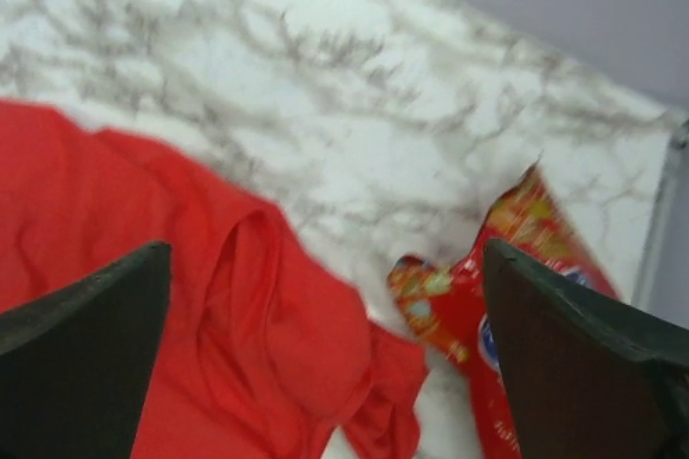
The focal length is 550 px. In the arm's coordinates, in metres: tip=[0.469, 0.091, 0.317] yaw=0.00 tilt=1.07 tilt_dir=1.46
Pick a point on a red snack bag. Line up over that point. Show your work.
Red snack bag: pixel (440, 301)
Spot straight below the gripper: (267, 275)
Offset right in the picture ≈ 0.126 m
Offset up in the picture ≈ -0.021 m
Picture right, in the arm's axes = (cos(yaw), sin(yaw)) = (cos(0.00), sin(0.00)) = (1.000, 0.000)
Picture up, in the arm's axes = (-sin(yaw), cos(yaw)) = (0.000, 1.000)
Move = offset right * picture right + offset up * picture up = 0.126 * (1.000, 0.000) + (-0.021) * (0.000, 1.000) = (0.126, -0.021) m
Goal = tip + move = (0.469, 0.091) + (0.126, -0.021) = (0.595, 0.070) m
Distance to move = sqrt(0.126^2 + (-0.021)^2) = 0.128 m
Lined up already (within 0.02 m)? 0.128 >= 0.02, so no
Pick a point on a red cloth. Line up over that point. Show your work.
Red cloth: pixel (20, 201)
Spot straight below the gripper: (267, 275)
Offset right in the picture ≈ -0.181 m
Offset up in the picture ≈ 0.054 m
Picture right, in the arm's axes = (cos(yaw), sin(yaw)) = (cos(0.00), sin(0.00)) = (1.000, 0.000)
Picture up, in the arm's axes = (-sin(yaw), cos(yaw)) = (0.000, 1.000)
Move = offset right * picture right + offset up * picture up = -0.181 * (1.000, 0.000) + 0.054 * (0.000, 1.000) = (-0.181, 0.054) m
Goal = tip + move = (0.469, 0.091) + (-0.181, 0.054) = (0.288, 0.145) m
Distance to move = sqrt((-0.181)^2 + 0.054^2) = 0.189 m
Lined up already (within 0.02 m)? 0.189 >= 0.02, so no
